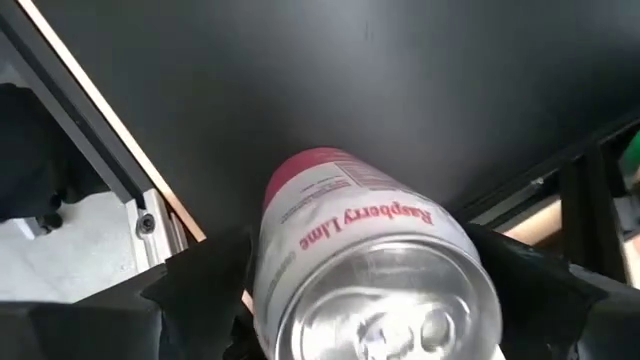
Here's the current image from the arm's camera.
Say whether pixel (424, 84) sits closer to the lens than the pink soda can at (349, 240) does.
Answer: No
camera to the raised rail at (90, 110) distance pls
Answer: 16.7 cm
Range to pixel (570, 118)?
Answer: 19.1 cm
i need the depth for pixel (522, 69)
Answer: 18.2 cm
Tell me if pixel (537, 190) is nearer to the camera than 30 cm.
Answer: Yes
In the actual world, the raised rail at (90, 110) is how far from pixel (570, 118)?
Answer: 26.8 cm
